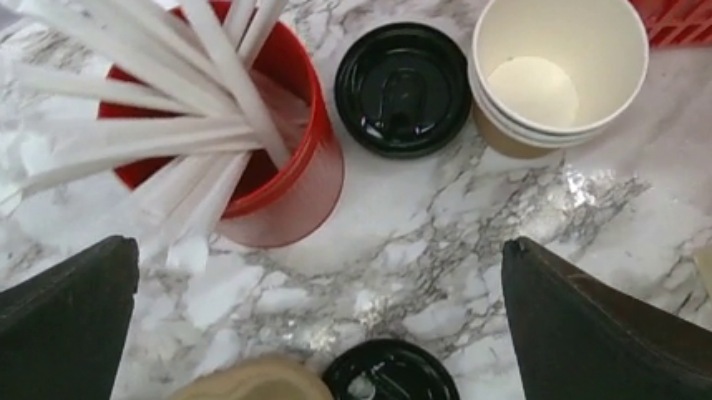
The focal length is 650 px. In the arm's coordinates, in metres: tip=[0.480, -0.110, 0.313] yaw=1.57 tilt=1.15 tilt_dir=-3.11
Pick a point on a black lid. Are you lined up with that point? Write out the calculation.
Black lid: pixel (394, 390)
Where the gripper would land if lowered straight down: (371, 317)
Offset right in the picture: about 0.015 m
Offset up in the picture: about -0.045 m
Picture right, in the arm's axes = (cos(yaw), sin(yaw)) = (cos(1.57), sin(1.57)) = (0.001, 1.000)
Picture up, in the arm's axes = (-sin(yaw), cos(yaw)) = (-1.000, 0.001)
Move = offset right * picture right + offset up * picture up = 0.015 * (0.001, 1.000) + (-0.045) * (-1.000, 0.001) = (0.045, 0.015) m
New position = tip + move = (0.480, -0.110) + (0.045, 0.015) = (0.525, -0.095) m
Length of the move = sqrt(0.045^2 + 0.015^2) = 0.047 m
Lined up (within 0.02 m)? 0.047 >= 0.02, so no
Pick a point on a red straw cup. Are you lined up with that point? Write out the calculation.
Red straw cup: pixel (276, 208)
Where the gripper would land if lowered straight down: (371, 317)
Offset right in the picture: about -0.042 m
Offset up in the picture: about 0.049 m
Picture right, in the arm's axes = (cos(yaw), sin(yaw)) = (cos(1.57), sin(1.57)) = (0.001, 1.000)
Picture up, in the arm's axes = (-sin(yaw), cos(yaw)) = (-1.000, 0.001)
Move = offset right * picture right + offset up * picture up = -0.042 * (0.001, 1.000) + 0.049 * (-1.000, 0.001) = (-0.049, -0.042) m
New position = tip + move = (0.480, -0.110) + (-0.049, -0.042) = (0.431, -0.152) m
Length of the move = sqrt((-0.049)^2 + (-0.042)^2) = 0.065 m
Lined up (within 0.02 m)? 0.065 >= 0.02, so no
